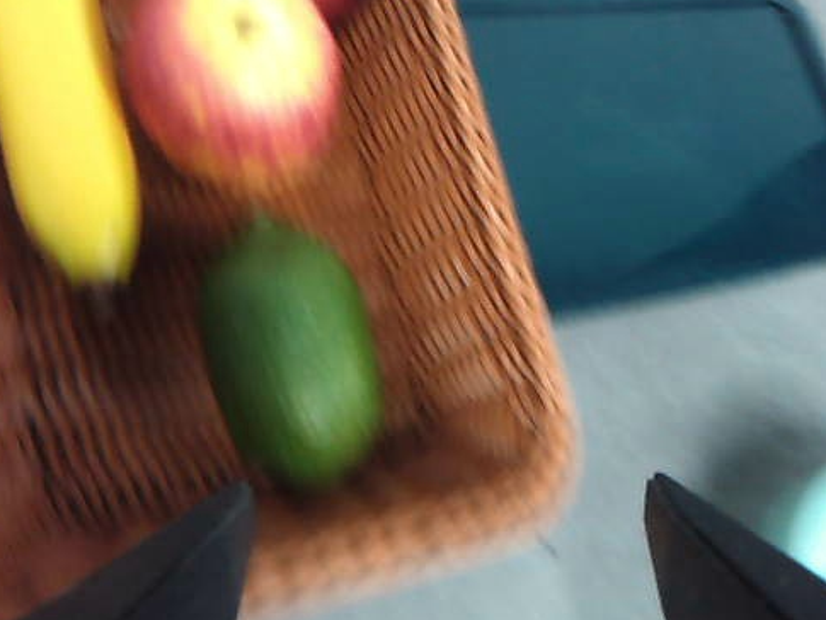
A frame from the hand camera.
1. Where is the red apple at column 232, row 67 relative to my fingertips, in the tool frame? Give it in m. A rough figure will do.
left by 0.07, up by 0.06, forward by 0.15
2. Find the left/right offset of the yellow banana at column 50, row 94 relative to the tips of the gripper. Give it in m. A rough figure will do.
left by 0.13
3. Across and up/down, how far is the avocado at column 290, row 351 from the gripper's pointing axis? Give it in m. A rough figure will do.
left by 0.05, down by 0.02
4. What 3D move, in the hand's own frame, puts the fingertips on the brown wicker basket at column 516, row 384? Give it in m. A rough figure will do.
right by 0.02, down by 0.04, forward by 0.13
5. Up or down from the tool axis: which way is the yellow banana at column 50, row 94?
up
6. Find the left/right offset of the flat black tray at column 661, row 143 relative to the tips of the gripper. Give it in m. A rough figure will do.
right by 0.10
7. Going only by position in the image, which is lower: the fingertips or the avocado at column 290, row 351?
the fingertips
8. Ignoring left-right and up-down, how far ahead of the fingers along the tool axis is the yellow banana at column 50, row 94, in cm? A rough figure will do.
15
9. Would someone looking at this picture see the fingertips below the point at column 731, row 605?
no
